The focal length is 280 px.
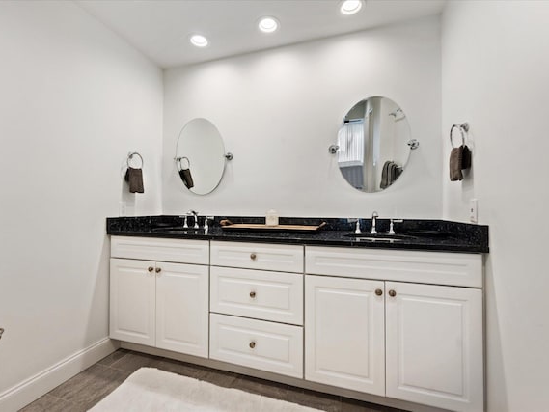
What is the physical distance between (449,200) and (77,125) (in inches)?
99.5

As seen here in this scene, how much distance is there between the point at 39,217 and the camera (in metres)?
1.58

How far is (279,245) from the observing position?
65.4 inches

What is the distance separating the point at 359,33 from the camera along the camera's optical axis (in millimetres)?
2145

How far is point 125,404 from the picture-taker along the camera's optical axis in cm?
149

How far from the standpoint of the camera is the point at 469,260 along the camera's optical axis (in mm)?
1375

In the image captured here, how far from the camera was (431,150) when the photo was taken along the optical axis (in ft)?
6.58

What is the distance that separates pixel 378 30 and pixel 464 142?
111 cm

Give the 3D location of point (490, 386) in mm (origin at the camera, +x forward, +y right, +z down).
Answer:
(1340, 1014, 849)

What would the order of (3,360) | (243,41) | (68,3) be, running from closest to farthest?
1. (3,360)
2. (68,3)
3. (243,41)

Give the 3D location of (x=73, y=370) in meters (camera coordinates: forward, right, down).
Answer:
(1.77, -1.32, 1.07)

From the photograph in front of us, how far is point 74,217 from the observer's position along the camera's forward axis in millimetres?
1795

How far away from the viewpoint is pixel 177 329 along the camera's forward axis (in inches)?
73.4

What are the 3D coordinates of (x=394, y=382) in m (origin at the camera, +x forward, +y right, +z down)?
(1.47, 0.62, 0.92)

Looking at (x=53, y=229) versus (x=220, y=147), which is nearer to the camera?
(x=53, y=229)

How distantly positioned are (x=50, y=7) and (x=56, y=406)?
92.1 inches

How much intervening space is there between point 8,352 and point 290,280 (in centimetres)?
157

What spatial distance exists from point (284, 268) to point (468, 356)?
99 centimetres

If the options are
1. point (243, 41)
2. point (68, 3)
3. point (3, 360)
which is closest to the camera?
point (3, 360)

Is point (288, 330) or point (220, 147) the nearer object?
point (288, 330)

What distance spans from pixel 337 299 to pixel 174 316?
1.11 meters

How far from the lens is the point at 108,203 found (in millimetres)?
2055

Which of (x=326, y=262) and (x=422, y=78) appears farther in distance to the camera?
(x=422, y=78)
